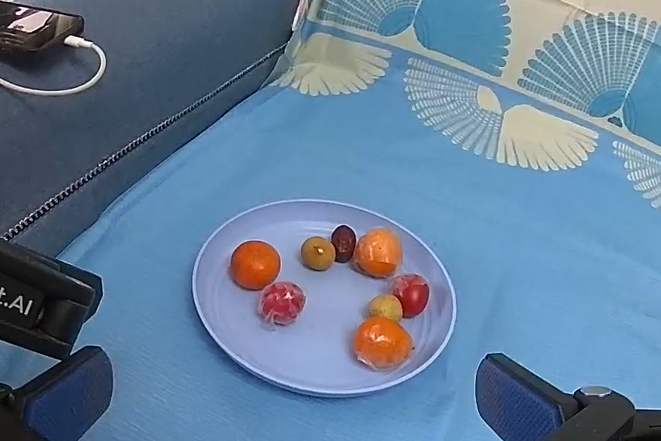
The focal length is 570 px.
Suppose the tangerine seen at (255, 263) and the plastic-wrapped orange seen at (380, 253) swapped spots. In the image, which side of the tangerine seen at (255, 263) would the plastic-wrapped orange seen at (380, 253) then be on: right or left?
left
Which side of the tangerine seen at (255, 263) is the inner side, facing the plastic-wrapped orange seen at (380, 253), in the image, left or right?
right
